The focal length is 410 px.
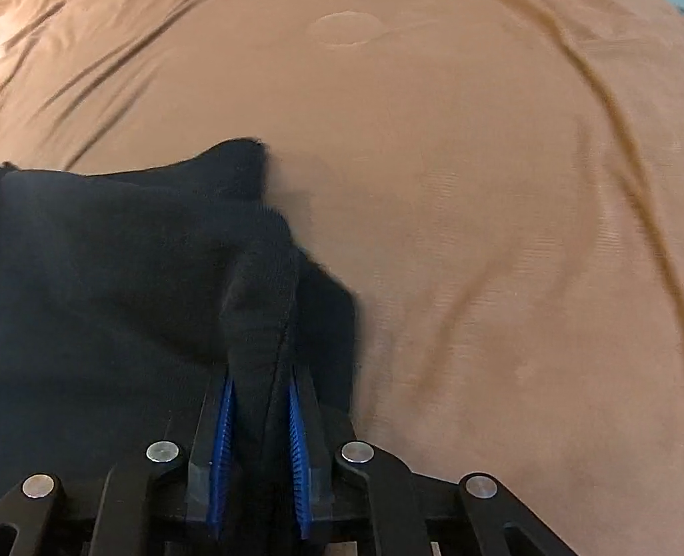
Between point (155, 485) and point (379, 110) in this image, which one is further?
point (379, 110)

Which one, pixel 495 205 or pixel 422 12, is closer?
pixel 495 205

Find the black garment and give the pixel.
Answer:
(55,328)

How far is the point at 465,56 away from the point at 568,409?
7.41 inches

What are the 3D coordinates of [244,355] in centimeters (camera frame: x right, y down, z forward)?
(-2.8, 2.3, 11.7)

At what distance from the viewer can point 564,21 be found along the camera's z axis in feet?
0.716

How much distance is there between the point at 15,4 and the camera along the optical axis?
343mm

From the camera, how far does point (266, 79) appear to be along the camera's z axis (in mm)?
216

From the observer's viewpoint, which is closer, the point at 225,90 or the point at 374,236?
the point at 374,236

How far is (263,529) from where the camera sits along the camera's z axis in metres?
0.106

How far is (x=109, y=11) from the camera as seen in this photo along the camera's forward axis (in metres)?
0.292

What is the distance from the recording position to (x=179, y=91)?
0.221 m

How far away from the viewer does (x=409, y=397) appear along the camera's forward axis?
133 mm

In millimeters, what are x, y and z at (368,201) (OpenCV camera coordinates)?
(11, -31, 170)

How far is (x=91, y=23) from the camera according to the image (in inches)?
11.41

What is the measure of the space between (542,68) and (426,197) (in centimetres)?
12.4

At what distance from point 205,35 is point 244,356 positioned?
24.1cm

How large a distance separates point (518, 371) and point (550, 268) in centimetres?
4.4
